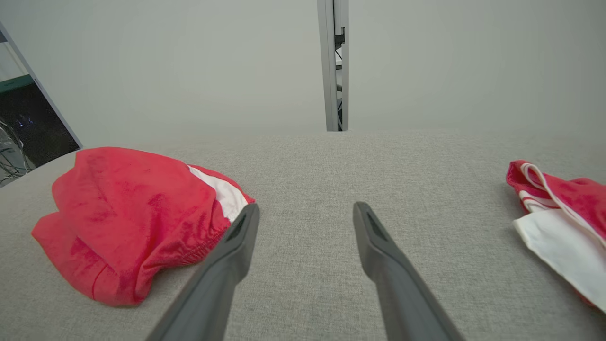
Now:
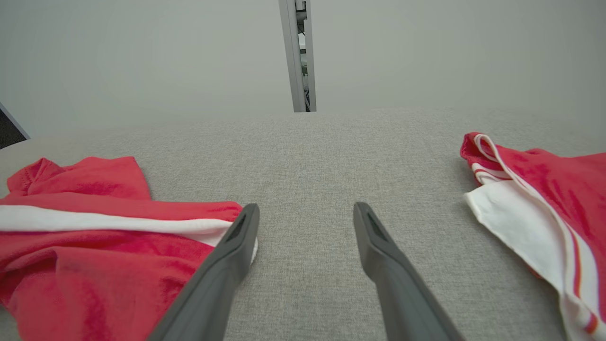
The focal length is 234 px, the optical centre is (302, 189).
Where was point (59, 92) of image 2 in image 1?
[112, 105]
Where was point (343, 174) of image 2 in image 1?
[390, 195]
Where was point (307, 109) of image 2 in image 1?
[340, 127]
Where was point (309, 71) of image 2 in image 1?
[343, 89]
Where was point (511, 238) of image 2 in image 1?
[561, 265]
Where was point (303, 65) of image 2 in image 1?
[337, 83]
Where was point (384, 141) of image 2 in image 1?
[426, 164]
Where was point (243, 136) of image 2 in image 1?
[289, 154]
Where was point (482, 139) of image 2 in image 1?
[529, 168]
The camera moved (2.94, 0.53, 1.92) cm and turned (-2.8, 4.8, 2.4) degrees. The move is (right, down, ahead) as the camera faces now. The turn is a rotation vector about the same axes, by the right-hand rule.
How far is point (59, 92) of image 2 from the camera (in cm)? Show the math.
In image 1: (112, 105)
Lens distortion: too large to triangulate
Depth by eye ~ 66.8 cm
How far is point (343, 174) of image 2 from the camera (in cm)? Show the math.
In image 1: (390, 195)
Lens distortion: small
With the camera's turn undone = (390, 195) rotated by (2.8, -4.8, -2.4) degrees = (368, 180)
Shift in x = 368 - 343 = 25 px
Pixels from centre = 368 - 302 = 66 px
Depth = (focal length * move right - pixels from centre * move ahead) / shift = (234 * 2.94 - 66 * 1.92) / 25 = (687.96 - 126.72) / 25 = 561.24 / 25 = 22.4 cm
